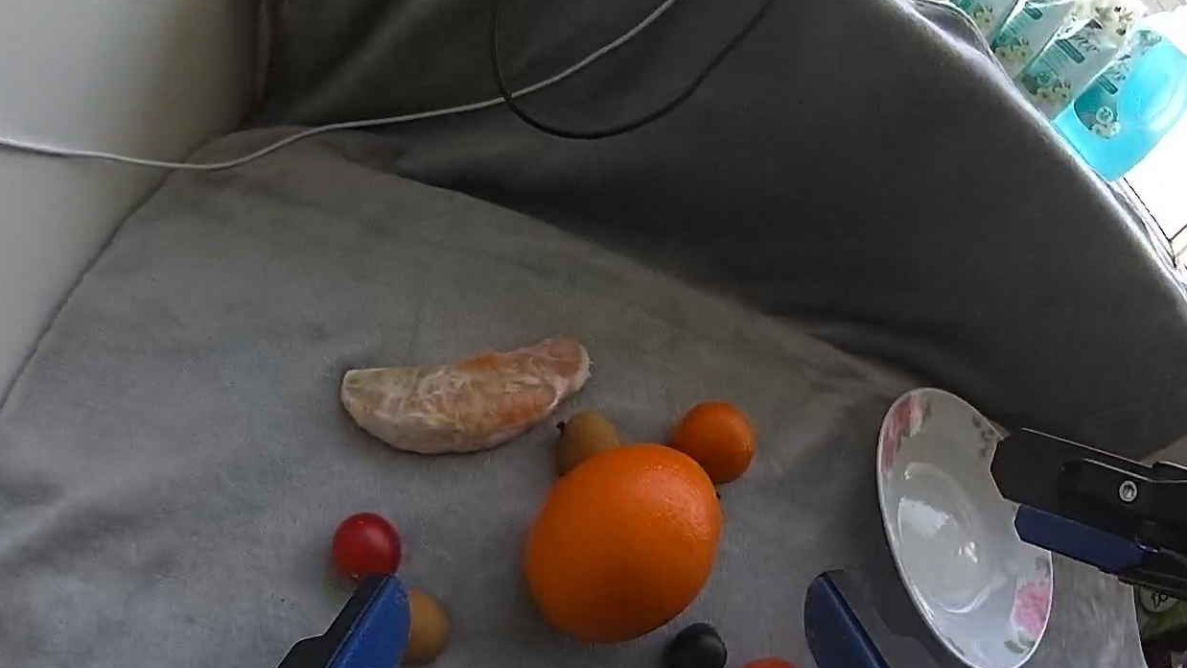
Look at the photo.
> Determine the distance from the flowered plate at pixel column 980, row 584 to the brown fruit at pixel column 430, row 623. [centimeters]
32 centimeters
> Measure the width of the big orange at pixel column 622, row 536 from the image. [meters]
0.06 meters
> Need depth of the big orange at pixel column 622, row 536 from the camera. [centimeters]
18 centimeters
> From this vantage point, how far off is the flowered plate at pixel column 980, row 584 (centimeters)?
31 centimeters
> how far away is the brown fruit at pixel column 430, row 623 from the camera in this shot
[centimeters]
18 centimeters
